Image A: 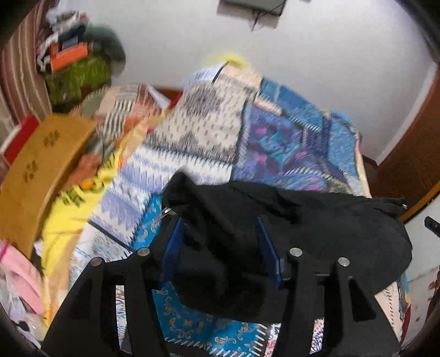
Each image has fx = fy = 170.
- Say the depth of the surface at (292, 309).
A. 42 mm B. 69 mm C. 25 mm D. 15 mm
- A
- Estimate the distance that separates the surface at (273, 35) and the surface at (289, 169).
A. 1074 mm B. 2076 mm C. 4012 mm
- A
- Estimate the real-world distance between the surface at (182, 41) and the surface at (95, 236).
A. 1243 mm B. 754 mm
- A
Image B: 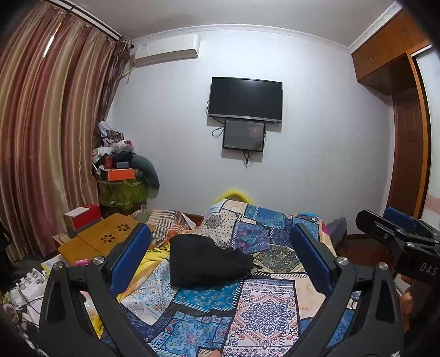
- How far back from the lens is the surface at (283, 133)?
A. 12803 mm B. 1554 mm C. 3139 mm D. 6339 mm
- B
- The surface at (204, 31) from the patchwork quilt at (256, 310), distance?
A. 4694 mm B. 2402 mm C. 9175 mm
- B
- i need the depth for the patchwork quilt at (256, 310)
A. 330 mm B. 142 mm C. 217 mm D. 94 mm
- A
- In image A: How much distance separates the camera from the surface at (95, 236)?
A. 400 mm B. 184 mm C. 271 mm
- B
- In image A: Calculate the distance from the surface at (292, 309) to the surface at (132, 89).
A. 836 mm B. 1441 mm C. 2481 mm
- A
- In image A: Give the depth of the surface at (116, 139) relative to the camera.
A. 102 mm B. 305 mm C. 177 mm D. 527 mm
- D
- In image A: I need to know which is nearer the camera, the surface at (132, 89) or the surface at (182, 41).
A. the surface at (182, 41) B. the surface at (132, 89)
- B
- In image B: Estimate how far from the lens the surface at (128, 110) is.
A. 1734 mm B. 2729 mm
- A
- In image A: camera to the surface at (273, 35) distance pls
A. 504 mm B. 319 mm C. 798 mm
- C
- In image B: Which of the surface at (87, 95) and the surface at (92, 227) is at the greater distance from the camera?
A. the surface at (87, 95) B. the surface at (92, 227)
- A
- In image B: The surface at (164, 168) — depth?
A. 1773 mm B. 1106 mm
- A
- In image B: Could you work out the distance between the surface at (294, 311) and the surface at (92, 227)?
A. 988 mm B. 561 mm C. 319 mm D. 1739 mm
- A
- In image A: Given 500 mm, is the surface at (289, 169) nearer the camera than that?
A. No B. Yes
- B
